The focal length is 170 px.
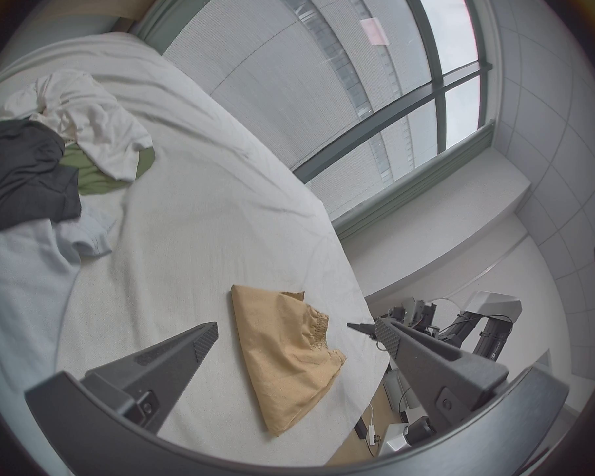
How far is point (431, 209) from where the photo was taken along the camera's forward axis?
5.566 feet

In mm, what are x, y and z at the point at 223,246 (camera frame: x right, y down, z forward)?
(-146, 17, 322)

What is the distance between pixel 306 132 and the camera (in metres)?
1.210

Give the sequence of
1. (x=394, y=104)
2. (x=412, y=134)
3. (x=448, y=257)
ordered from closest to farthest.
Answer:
(x=394, y=104) < (x=412, y=134) < (x=448, y=257)

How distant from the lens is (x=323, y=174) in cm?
145.8

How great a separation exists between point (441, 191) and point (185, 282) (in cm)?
249.1

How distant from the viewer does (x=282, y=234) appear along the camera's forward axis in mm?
565

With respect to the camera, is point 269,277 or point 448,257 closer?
point 269,277

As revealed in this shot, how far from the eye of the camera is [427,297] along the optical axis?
6.079 ft

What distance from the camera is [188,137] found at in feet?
1.224

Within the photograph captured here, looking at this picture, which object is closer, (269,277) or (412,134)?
(269,277)

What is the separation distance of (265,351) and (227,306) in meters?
0.097

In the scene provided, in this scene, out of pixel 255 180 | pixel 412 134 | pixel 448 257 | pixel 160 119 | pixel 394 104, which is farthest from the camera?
pixel 448 257

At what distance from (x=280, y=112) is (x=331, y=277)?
1.131 metres

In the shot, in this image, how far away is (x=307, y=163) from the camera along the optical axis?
1.430 m

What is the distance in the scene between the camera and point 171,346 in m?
0.051

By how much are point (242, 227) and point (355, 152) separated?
1.342m

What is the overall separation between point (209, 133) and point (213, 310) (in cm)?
56.3

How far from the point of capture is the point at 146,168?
0.230m

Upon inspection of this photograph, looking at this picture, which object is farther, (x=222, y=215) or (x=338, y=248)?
(x=338, y=248)

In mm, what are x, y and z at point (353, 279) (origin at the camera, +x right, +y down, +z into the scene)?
(385, 283, 1114)

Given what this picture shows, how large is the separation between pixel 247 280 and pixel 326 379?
0.247m

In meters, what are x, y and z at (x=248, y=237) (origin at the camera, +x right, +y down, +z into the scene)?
(-0.119, -0.002, 0.404)
